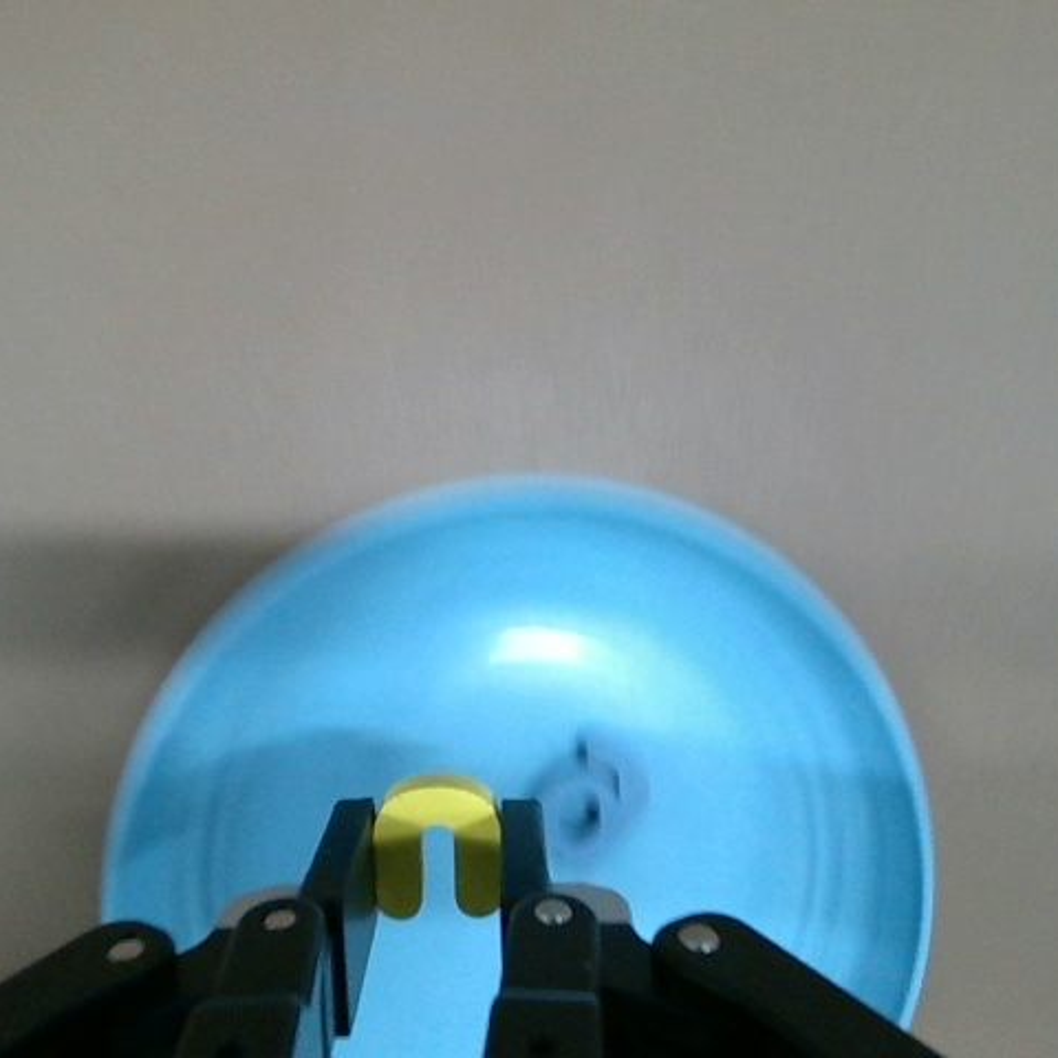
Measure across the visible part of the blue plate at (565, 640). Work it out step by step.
Actual size ≈ 17.9 cm
Edge pixels: (163, 689), (917, 770)
Apparent size = sqrt((917 - 163)^2 + (770 - 689)^2) = 758 px
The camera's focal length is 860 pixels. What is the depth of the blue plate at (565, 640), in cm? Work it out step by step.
Distance = focal length * actual size / apparent size = 860 * 17.9 / 758 = 20.3 cm
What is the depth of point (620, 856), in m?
0.222
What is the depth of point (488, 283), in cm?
22.1
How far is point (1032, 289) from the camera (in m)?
0.236
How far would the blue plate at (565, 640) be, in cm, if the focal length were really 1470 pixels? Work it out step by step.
Distance = focal length * actual size / apparent size = 1470 * 17.9 / 758 = 34.7 cm
